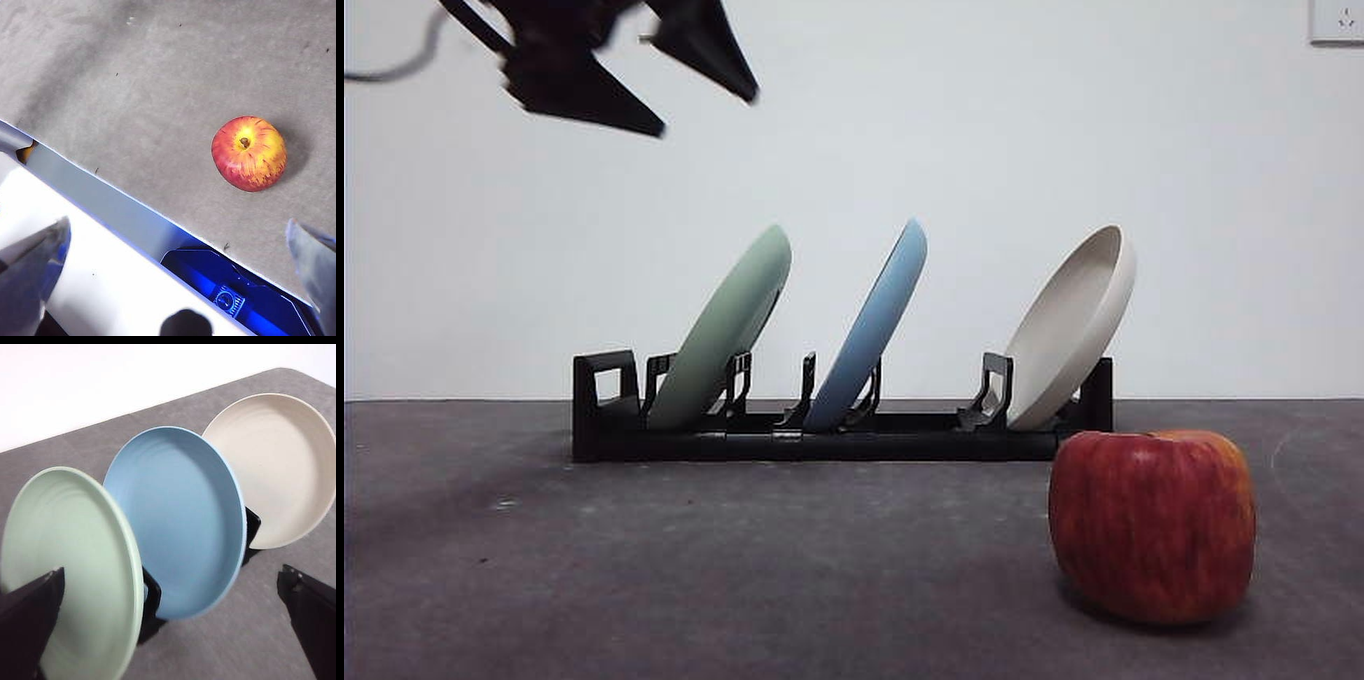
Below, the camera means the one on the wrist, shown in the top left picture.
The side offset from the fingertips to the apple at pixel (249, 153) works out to 6.3 centimeters to the right.
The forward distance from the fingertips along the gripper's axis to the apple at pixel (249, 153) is 15.9 centimeters.
